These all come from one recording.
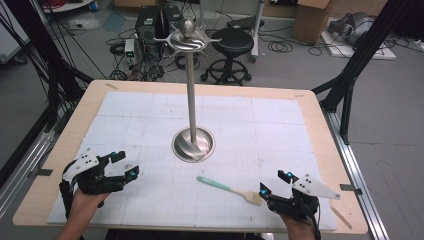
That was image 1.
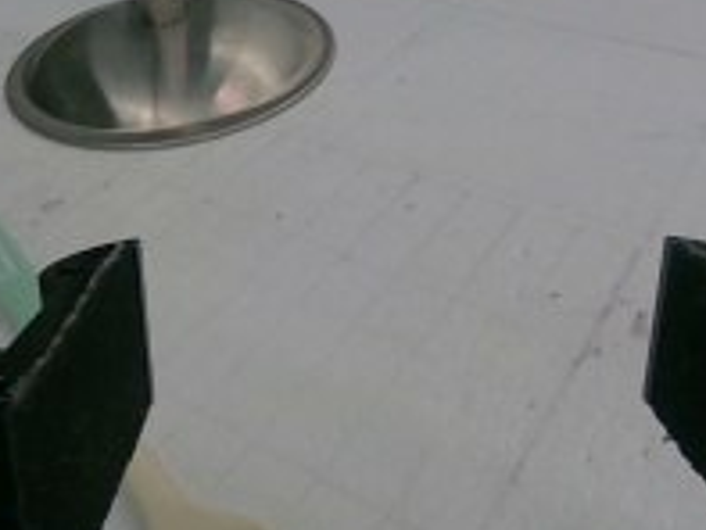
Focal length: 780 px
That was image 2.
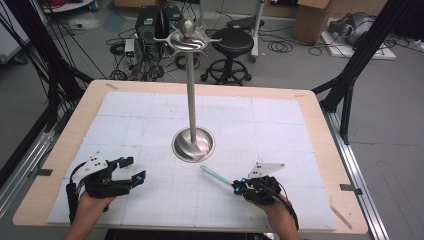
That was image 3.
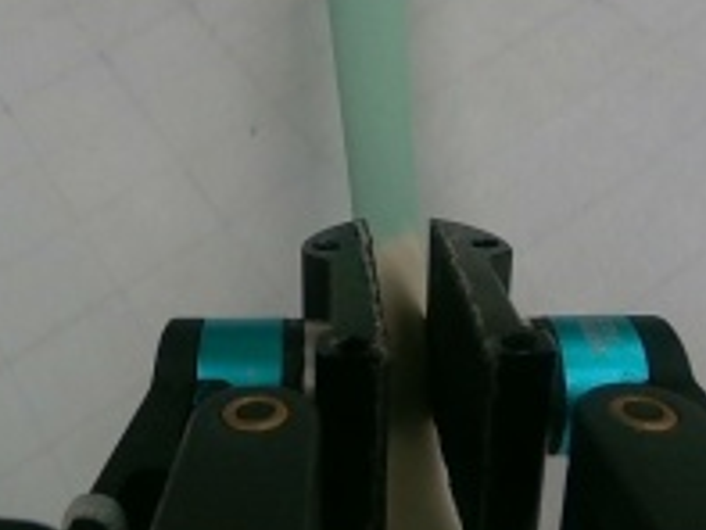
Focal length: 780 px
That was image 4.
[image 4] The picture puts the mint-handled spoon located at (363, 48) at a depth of twelve centimetres.
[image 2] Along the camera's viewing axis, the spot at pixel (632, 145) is twenty-nine centimetres out.
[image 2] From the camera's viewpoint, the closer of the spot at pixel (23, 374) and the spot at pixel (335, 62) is the spot at pixel (23, 374).
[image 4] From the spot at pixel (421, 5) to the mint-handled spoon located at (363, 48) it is six centimetres.
